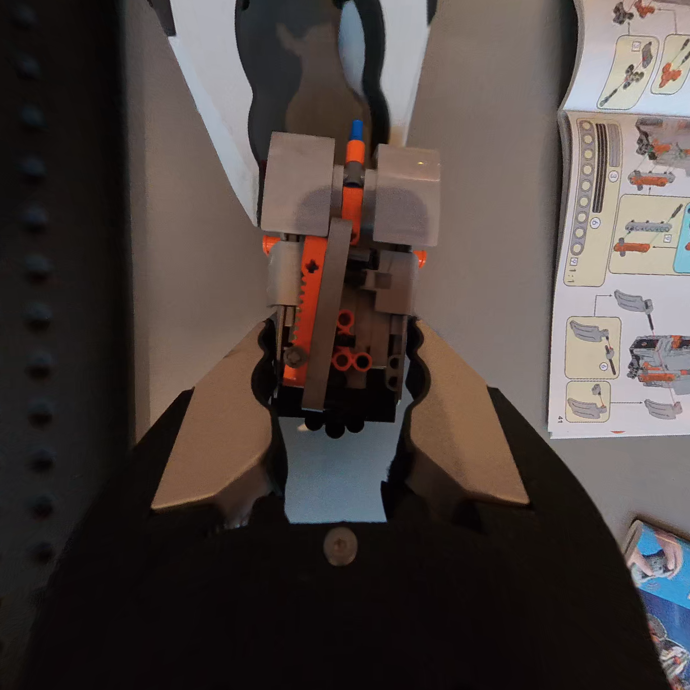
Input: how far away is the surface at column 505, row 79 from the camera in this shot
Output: 16.1 centimeters.
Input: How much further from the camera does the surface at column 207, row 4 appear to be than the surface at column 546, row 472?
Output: 2.3 centimeters.
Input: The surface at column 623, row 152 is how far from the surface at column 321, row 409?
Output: 21.2 centimeters.
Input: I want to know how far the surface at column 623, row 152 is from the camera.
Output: 15.8 centimeters.
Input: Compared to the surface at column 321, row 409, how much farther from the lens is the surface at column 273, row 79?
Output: 5.0 centimeters.
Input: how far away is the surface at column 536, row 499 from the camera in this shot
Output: 6.1 centimeters.
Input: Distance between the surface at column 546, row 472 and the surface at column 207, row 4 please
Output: 16.1 centimeters.
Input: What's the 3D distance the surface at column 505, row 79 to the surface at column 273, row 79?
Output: 12.8 centimeters.
